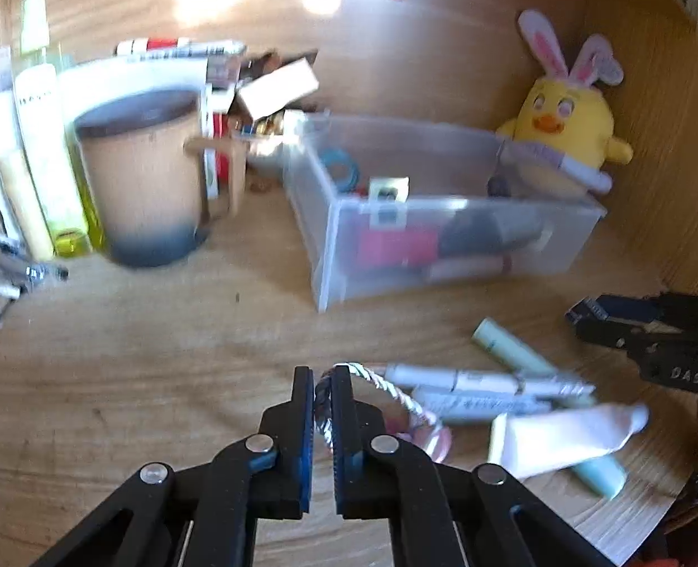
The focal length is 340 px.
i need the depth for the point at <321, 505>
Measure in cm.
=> 12.8
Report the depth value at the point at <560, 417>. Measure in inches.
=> 5.6
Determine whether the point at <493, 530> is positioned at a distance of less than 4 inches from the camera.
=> Yes.
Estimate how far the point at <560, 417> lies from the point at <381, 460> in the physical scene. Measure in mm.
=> 127
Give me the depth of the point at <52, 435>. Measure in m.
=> 0.117
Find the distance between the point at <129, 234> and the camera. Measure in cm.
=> 19.0
